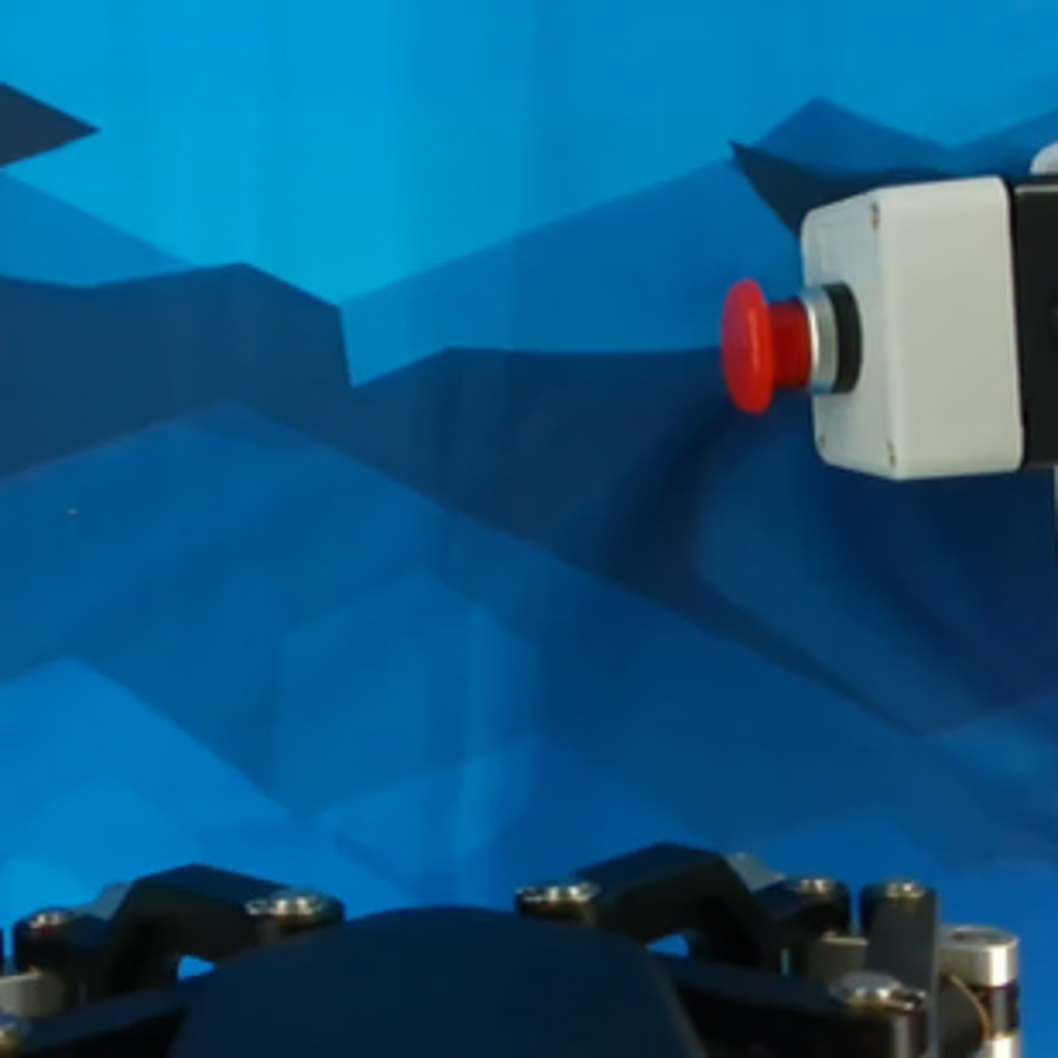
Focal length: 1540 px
Prompt: I'd like to know the width of the red button at <761, 326>.
A: 2.2 cm
B: 1.2 cm
C: 7.7 cm
D: 4.2 cm
Response: A

Prompt: At what distance from the camera does the red button at <761, 326> appear?
A: 64.2 cm
B: 39.9 cm
Response: B

